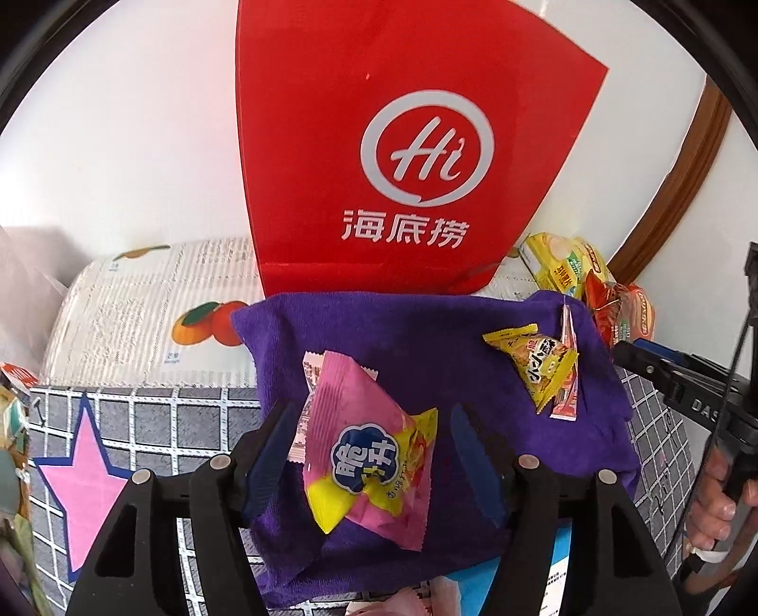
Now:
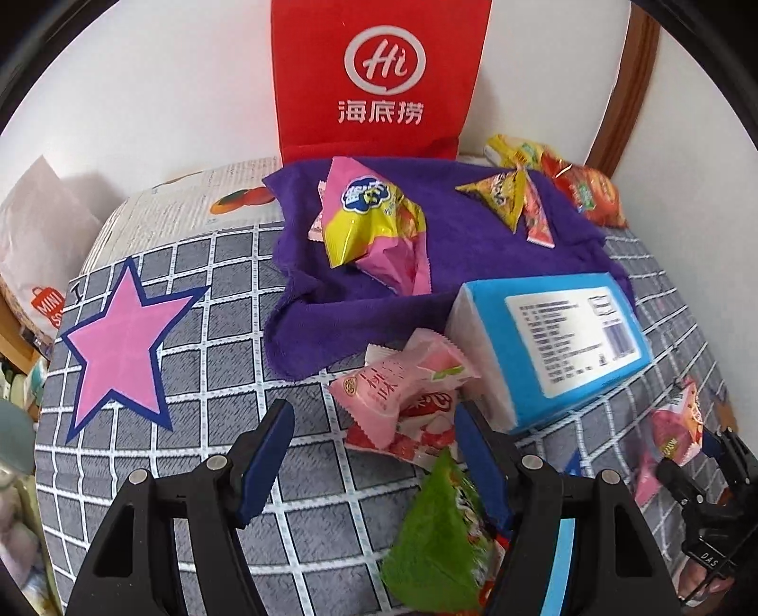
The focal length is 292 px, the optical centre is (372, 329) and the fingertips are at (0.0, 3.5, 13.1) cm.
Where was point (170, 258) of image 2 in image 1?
[128, 420]
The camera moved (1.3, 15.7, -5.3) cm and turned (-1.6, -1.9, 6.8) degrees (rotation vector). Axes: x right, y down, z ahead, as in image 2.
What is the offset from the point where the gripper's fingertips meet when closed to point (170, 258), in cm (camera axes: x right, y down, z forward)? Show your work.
Same point in image 1: (128, 420)
Lens distortion: too large to triangulate
Depth by eye ≈ 22.3 cm
Right of the camera ≈ -19.3 cm
Down from the camera ≈ -6.7 cm
Offset = (right, down, depth) - fingertips = (-19.3, -6.7, 22.3) - (0.0, 3.5, 13.1) = (-19.3, -10.2, 9.2) cm
Would the fingertips close on that exact spot? no
